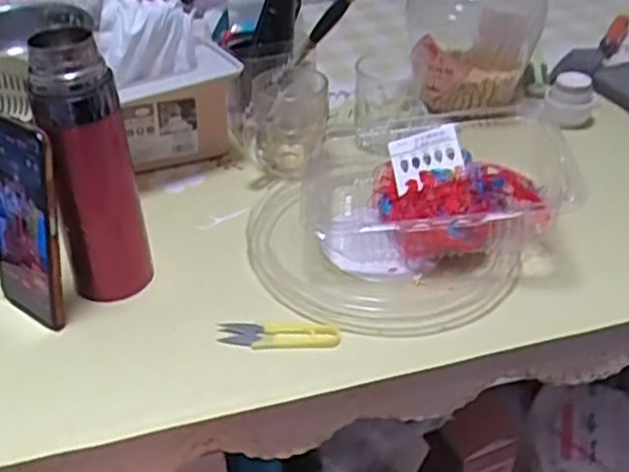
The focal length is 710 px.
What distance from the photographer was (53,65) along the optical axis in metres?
0.48

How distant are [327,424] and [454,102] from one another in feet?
1.50

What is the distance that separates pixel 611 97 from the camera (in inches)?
35.60

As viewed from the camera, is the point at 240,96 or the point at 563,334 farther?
the point at 240,96

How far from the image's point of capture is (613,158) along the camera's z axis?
78.2 cm

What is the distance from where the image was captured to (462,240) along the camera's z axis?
59.8cm

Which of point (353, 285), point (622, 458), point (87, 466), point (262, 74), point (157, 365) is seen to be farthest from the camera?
point (622, 458)

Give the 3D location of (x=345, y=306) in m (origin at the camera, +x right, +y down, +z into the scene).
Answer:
(0.025, 0.056, 0.575)

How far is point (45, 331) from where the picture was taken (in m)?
0.56

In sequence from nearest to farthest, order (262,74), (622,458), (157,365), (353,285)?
(157,365) → (353,285) → (262,74) → (622,458)

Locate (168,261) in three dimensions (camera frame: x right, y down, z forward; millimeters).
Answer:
(-128, 22, 622)

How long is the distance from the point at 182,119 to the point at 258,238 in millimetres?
182

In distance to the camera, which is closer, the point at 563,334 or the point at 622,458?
the point at 563,334

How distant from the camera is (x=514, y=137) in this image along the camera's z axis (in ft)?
2.44

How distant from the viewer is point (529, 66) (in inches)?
34.57

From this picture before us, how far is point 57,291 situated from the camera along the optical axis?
1.802 feet

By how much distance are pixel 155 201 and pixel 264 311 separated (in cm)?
19.7

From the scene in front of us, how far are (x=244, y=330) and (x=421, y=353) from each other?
137 mm

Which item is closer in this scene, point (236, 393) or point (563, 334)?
point (236, 393)

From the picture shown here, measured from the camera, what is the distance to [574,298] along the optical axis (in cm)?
61.5

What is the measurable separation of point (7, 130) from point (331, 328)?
28.6 cm

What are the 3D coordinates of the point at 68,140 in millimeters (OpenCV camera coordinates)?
(-178, -69, 509)

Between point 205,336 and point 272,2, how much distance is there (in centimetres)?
40.5
